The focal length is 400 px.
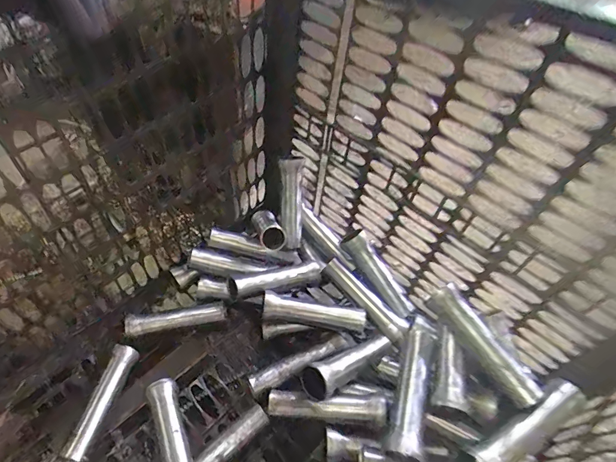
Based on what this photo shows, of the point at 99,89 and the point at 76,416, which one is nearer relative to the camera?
the point at 99,89

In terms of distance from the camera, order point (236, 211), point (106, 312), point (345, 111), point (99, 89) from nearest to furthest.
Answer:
point (99, 89) < point (345, 111) < point (106, 312) < point (236, 211)

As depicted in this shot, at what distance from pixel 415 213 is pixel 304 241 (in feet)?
0.85

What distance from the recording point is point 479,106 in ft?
1.69

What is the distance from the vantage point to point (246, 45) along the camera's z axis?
63.2cm

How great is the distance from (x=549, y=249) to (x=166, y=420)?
0.62 metres

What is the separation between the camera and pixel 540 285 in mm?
604

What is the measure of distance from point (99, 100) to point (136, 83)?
0.06 m

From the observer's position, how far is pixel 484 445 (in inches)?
21.89

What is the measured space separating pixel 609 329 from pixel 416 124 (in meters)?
0.37

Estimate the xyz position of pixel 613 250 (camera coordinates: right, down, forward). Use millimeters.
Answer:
(363, 23, 515)

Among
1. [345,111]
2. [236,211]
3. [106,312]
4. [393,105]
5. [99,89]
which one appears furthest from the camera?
[236,211]

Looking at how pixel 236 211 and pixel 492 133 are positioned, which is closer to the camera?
pixel 492 133

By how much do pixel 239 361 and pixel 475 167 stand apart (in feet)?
1.73

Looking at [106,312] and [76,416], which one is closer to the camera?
[76,416]

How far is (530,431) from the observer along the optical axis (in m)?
0.58

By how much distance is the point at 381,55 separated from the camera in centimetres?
56.4

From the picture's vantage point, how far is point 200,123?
65.3 centimetres

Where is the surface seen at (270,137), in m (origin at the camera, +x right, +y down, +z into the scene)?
(-0.079, -0.191, 0.806)

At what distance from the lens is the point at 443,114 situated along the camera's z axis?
551mm

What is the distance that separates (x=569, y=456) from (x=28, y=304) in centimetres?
79.9

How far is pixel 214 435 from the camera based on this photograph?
2.192 feet

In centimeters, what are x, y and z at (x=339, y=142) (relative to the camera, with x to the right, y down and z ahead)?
(5.3, -15.7, 70.8)
